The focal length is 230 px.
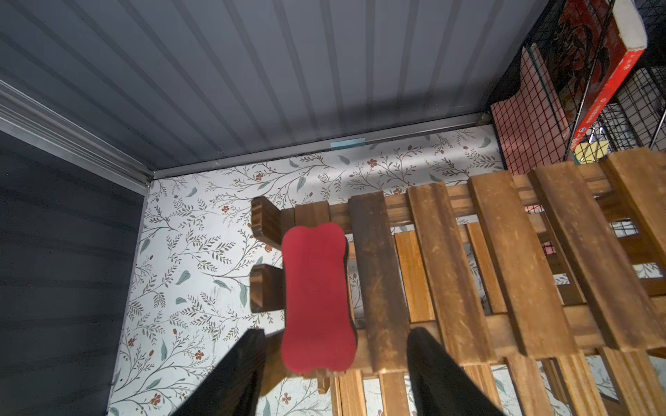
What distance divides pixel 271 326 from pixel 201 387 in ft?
1.210

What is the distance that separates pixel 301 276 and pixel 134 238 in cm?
59.6

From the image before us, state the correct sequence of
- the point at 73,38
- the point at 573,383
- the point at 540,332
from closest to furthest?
the point at 540,332 < the point at 573,383 < the point at 73,38

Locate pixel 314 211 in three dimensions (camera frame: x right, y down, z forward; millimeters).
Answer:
(-12, 3, 163)

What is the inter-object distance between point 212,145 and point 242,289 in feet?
0.980

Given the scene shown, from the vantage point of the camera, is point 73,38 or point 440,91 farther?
point 440,91

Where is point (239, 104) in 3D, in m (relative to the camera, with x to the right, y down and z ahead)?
(-0.167, -0.174, 0.420)

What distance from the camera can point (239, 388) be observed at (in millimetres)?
72

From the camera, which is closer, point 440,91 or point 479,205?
point 479,205

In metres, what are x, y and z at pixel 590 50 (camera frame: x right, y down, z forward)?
(0.297, -0.170, 0.268)

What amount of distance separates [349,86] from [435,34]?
142mm

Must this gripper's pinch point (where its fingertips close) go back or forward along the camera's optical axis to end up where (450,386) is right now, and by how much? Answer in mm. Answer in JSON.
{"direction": "back", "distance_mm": 31}

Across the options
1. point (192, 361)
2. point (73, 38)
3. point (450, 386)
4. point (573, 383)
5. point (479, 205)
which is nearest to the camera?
point (450, 386)

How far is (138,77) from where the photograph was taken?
35.6 cm

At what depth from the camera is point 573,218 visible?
0.138 metres

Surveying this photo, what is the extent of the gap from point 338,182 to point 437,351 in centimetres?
39.8

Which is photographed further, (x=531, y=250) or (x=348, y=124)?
(x=348, y=124)

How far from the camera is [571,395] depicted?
20.2 cm

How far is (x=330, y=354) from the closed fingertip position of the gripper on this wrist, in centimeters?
2.6

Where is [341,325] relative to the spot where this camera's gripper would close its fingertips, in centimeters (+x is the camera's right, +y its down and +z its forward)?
(0.4, 0.5, 2.2)

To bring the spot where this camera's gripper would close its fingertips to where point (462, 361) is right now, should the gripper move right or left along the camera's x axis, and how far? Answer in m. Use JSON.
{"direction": "right", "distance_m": 0.069}

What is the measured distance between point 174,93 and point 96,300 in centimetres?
39.2

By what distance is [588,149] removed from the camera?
1.291 ft

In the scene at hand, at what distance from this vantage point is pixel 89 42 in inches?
12.06

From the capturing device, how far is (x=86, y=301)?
42.3cm

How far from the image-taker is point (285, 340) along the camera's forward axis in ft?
0.392

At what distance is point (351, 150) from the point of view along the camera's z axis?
482 mm
